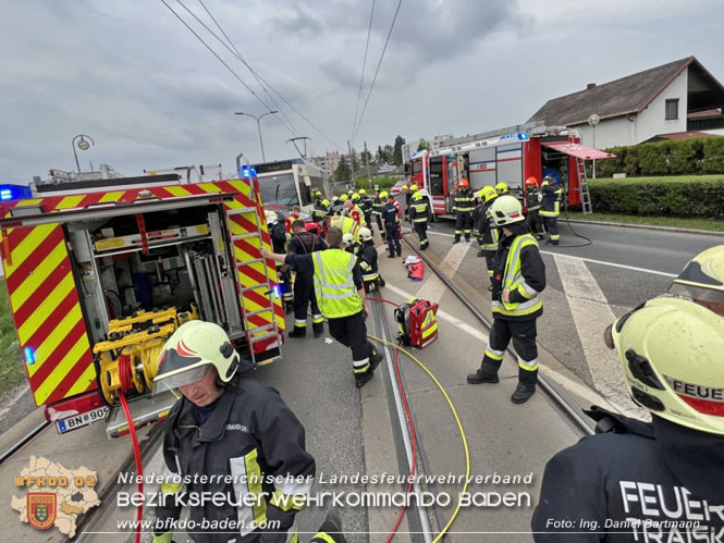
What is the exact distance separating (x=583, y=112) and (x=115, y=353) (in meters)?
30.6

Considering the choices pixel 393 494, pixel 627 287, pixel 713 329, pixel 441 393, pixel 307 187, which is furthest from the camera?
pixel 307 187

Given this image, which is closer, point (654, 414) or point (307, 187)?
point (654, 414)

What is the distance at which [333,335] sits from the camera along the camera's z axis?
182 inches

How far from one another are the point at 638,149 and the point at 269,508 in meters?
22.8

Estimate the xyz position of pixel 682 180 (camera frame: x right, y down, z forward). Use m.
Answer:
(9.97, -2.85, 12.07)

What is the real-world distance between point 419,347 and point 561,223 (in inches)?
441

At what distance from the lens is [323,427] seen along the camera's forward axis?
3.88 m

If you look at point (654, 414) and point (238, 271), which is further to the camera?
point (238, 271)

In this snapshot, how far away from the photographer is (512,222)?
3846 mm

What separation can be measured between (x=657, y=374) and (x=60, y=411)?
4.42m

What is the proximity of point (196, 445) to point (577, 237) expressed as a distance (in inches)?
473

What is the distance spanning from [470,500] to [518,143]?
1199 cm

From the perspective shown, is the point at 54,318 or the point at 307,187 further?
the point at 307,187

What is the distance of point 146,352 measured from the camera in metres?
3.81

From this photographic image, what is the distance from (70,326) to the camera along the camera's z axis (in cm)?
354

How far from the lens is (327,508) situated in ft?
9.61

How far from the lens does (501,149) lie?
13.3 meters

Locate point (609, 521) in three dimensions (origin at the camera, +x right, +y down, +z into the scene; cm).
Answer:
(71, 72, 112)

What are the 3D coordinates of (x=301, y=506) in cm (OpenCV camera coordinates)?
(-28, 108, 178)

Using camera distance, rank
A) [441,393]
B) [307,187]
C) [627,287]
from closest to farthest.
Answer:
1. [441,393]
2. [627,287]
3. [307,187]

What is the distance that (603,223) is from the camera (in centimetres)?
1280

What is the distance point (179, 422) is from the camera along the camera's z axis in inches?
72.4
